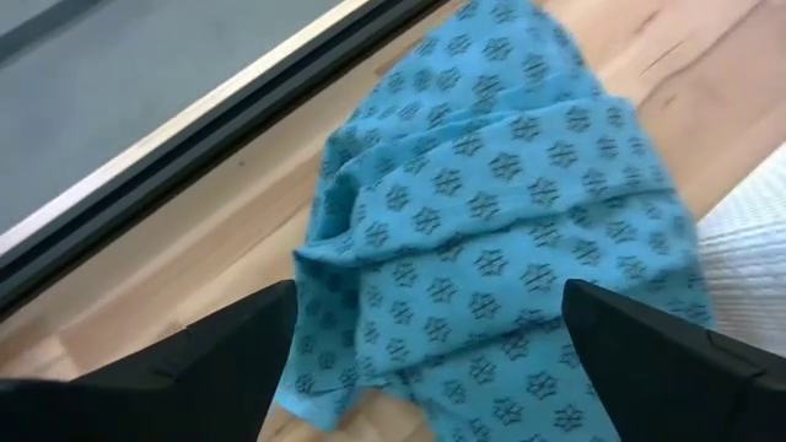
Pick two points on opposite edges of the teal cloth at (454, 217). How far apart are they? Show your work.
Actual size ≈ 16.5 cm
Endpoints: (313, 204), (694, 240)
Apparent size = sqrt((694 - 313)^2 + (240 - 204)^2) = 383 px
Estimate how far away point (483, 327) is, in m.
0.134
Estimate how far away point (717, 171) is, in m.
0.238
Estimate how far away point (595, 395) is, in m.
0.132
